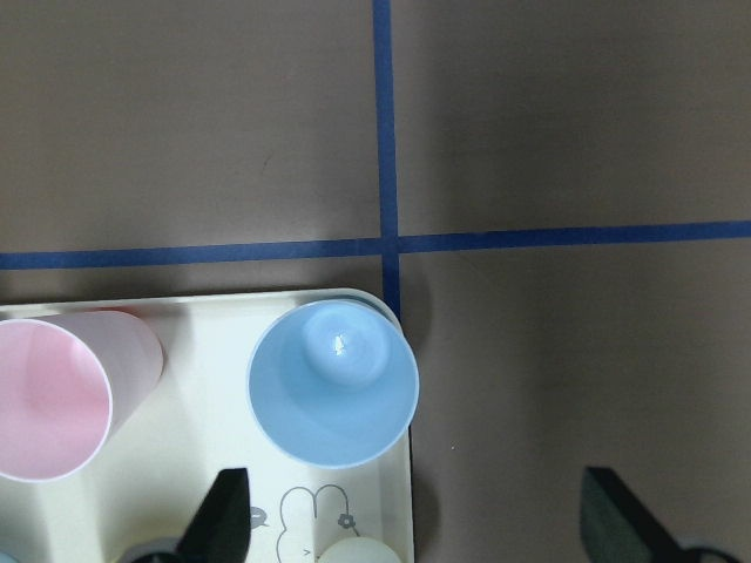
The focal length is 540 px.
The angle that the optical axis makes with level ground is 83 deg.
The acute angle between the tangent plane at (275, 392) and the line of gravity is 12 deg.
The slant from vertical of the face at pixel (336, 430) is 11 deg.
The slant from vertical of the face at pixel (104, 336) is 7 deg.
